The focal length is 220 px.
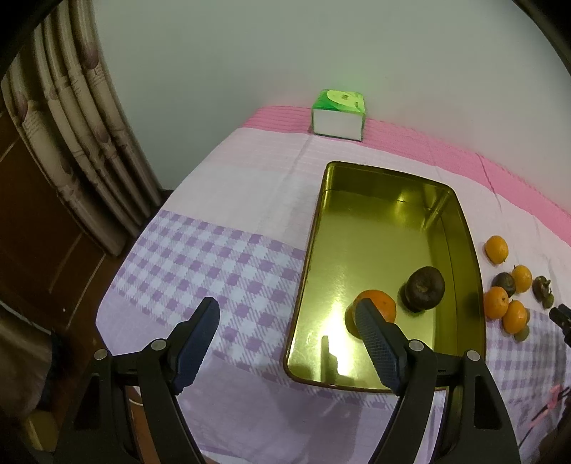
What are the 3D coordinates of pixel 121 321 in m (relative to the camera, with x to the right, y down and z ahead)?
(-0.195, 0.094, 0.192)

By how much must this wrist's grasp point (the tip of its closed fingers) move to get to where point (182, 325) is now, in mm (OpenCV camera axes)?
(-44, 1, -49)

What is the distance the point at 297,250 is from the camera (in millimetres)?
236

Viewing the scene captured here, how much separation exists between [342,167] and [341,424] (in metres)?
0.272

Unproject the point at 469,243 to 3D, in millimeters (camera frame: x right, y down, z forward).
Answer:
(197, 2, 176)

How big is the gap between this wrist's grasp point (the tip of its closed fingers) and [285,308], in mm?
76

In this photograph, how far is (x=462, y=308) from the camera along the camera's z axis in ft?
0.550

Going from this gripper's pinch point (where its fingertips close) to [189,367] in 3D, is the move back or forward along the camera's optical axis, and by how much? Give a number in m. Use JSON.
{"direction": "back", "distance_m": 0.062}

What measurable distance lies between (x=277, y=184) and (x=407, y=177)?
176 millimetres

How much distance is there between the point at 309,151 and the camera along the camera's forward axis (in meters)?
0.346

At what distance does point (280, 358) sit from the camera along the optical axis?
0.572 feet

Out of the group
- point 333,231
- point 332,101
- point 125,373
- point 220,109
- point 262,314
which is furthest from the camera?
point 220,109

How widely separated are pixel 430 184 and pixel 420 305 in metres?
0.155

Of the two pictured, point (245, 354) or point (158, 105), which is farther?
point (158, 105)

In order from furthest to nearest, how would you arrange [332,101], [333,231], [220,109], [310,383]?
[220,109]
[332,101]
[333,231]
[310,383]

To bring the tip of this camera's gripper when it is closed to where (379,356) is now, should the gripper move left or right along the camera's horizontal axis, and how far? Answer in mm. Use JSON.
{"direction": "right", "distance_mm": 40}

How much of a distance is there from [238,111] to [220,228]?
1.449 ft

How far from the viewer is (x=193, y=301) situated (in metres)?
0.209

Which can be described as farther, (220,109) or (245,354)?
(220,109)

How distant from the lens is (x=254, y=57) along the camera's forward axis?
1.250 feet

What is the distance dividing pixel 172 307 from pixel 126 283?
8.3 centimetres

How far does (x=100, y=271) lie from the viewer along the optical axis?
0.842 m

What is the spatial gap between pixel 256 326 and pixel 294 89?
19.82 inches

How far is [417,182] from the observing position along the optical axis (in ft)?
0.775

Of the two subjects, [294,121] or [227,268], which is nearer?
[227,268]

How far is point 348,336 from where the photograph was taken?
0.595 ft

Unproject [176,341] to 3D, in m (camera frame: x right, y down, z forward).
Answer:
(-0.043, 0.039, 0.072)
